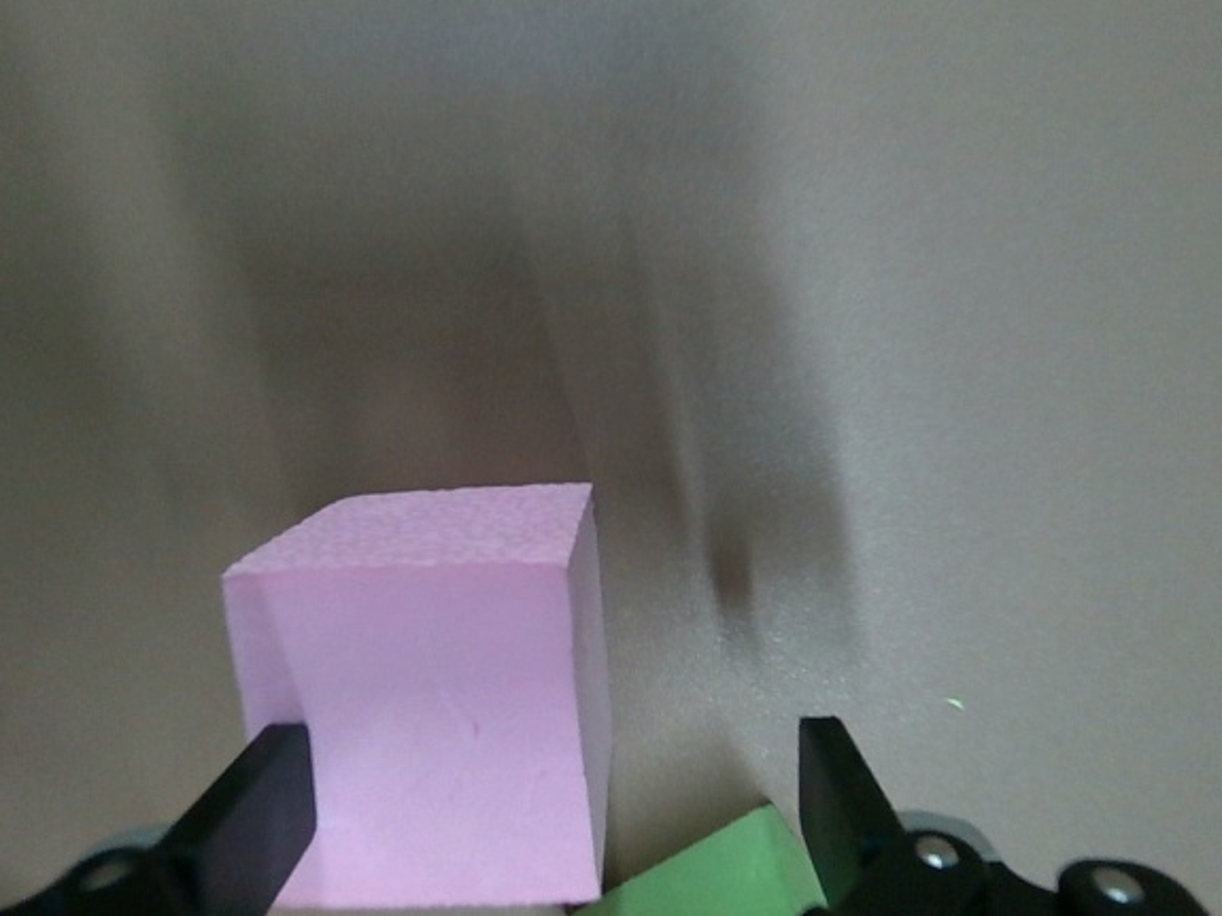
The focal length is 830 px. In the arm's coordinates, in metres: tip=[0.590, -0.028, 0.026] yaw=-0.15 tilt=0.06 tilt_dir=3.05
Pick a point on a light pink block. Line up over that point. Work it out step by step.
Light pink block: pixel (436, 693)
Going straight down, the gripper lands at: (558, 729)
Error right in the picture ~ -0.016 m
Error up in the picture ~ 0.021 m
Picture right, in the arm's axes = (cos(yaw), sin(yaw)) = (cos(-0.15), sin(-0.15)) = (0.989, -0.149)
Picture up, in the arm's axes = (-sin(yaw), cos(yaw)) = (0.149, 0.989)
Move = error right * picture right + error up * picture up = -0.016 * (0.989, -0.149) + 0.021 * (0.149, 0.989) = (-0.013, 0.023) m
New position = tip + move = (0.590, -0.028) + (-0.013, 0.023) = (0.577, -0.005) m
Distance to move = sqrt((-0.013)**2 + 0.023**2) = 0.026 m
Lined up before the move (within 0.02 m)? 0.026 >= 0.02, so no
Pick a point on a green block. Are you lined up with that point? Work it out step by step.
Green block: pixel (702, 878)
Going straight down, the gripper lands at: (558, 729)
Error right in the picture ~ 0.030 m
Error up in the picture ~ -0.046 m
Picture right, in the arm's axes = (cos(yaw), sin(yaw)) = (cos(-0.15), sin(-0.15)) = (0.989, -0.149)
Picture up, in the arm's axes = (-sin(yaw), cos(yaw)) = (0.149, 0.989)
Move = error right * picture right + error up * picture up = 0.030 * (0.989, -0.149) + (-0.046) * (0.149, 0.989) = (0.023, -0.050) m
New position = tip + move = (0.590, -0.028) + (0.023, -0.050) = (0.613, -0.078) m
Distance to move = sqrt(0.023**2 + (-0.050)**2) = 0.055 m
Lined up (within 0.02 m)? 0.055 >= 0.02, so no
